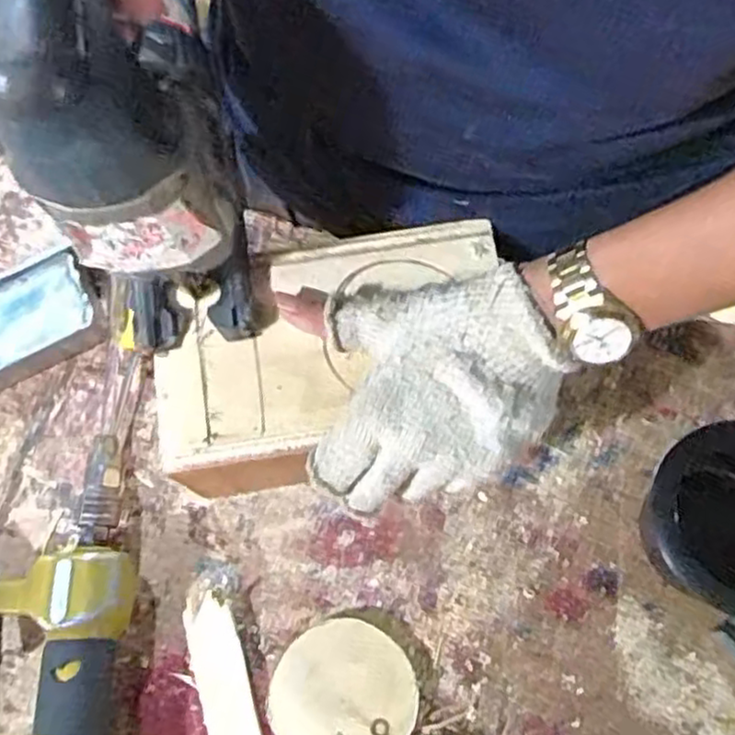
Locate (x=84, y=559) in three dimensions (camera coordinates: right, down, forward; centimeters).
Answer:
(-15.8, 10.7, 39.7)

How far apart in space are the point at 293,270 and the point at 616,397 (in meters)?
0.22

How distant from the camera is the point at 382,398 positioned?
1.119ft

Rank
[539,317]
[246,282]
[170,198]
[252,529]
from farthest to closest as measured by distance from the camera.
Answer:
[252,529], [246,282], [539,317], [170,198]

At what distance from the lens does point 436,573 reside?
42.7 centimetres

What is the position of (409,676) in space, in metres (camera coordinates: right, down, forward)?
(0.024, 0.174, 0.399)

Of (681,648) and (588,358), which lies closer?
(588,358)

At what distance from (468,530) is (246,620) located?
0.14 meters

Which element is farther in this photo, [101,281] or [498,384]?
[101,281]

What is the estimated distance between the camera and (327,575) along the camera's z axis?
0.43 meters

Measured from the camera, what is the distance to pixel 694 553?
36.7cm

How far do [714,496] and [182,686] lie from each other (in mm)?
314

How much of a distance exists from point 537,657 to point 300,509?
0.16m

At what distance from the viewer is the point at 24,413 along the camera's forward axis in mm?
472

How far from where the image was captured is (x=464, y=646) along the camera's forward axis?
413 mm

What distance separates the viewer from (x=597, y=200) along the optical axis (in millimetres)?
347

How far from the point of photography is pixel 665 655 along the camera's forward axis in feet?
1.33

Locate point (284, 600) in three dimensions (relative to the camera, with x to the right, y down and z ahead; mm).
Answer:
(-50, 140, 427)

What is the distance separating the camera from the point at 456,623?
0.42 meters

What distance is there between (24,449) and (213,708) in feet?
0.67

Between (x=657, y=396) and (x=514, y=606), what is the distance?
16.4 centimetres

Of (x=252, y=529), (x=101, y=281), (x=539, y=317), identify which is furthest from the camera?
(x=101, y=281)
